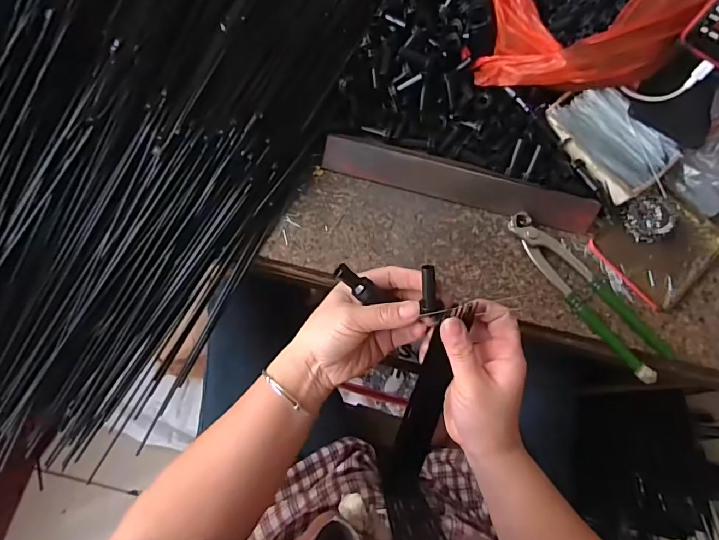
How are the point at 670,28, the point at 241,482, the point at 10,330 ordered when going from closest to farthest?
1. the point at 241,482
2. the point at 10,330
3. the point at 670,28

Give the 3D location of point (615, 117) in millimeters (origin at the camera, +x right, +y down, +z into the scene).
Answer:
(270, -161, 454)

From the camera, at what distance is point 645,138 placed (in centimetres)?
44.6

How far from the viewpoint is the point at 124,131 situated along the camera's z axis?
0.396 meters

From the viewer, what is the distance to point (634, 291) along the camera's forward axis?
44.0 centimetres

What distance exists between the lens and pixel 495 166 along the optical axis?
457mm

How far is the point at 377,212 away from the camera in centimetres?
45.0

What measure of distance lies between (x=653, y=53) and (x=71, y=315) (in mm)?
603

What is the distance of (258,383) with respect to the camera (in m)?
0.355

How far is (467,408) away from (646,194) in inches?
12.70

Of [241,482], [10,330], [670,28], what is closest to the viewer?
[241,482]

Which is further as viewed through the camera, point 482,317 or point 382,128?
point 382,128

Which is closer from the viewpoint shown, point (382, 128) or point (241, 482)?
point (241, 482)

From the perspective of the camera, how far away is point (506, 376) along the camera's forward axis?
31.2 cm

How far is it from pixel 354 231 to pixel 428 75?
185mm

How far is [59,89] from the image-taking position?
38.5 cm

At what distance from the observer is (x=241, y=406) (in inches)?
13.84

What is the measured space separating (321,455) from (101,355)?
25.7 cm

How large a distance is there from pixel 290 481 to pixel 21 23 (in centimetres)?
50.5

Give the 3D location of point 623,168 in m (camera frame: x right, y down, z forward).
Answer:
(0.275, -0.105, 0.448)

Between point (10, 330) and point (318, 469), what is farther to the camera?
point (318, 469)

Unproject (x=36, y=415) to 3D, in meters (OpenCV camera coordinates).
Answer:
(-0.273, 0.123, 0.364)

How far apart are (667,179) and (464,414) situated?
374mm
